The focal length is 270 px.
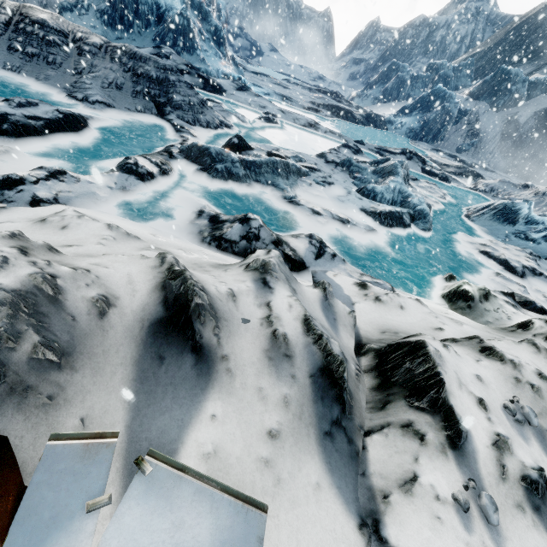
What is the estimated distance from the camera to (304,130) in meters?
16.9

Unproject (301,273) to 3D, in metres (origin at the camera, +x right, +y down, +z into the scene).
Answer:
(0.52, -0.01, 5.12)

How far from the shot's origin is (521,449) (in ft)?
7.31

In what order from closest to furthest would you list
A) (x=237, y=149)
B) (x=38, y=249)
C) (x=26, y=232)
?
(x=38, y=249), (x=26, y=232), (x=237, y=149)

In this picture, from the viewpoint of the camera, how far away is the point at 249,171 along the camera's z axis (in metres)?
7.85

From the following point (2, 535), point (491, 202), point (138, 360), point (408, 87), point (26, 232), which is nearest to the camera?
point (2, 535)

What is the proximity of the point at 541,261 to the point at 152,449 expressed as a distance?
44.4 ft

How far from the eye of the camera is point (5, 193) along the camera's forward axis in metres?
4.14

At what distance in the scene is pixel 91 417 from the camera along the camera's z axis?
1758 mm

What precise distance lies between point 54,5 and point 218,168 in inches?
838

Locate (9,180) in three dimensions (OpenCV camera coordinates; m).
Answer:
(-4.08, -1.43, 4.23)

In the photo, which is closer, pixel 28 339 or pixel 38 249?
pixel 28 339

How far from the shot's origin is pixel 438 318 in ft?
14.1

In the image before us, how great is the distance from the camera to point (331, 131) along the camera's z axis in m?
18.0

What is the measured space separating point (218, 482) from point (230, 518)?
0.59 feet

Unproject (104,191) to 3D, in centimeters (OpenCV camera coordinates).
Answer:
(-319, -156, 517)

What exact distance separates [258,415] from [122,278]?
1.72m

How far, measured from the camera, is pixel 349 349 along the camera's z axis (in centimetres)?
329

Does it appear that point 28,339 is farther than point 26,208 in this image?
No

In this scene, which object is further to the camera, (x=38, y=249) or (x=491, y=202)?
(x=491, y=202)

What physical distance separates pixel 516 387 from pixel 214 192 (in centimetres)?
670

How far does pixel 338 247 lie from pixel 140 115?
319 inches

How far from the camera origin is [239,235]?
16.2 feet
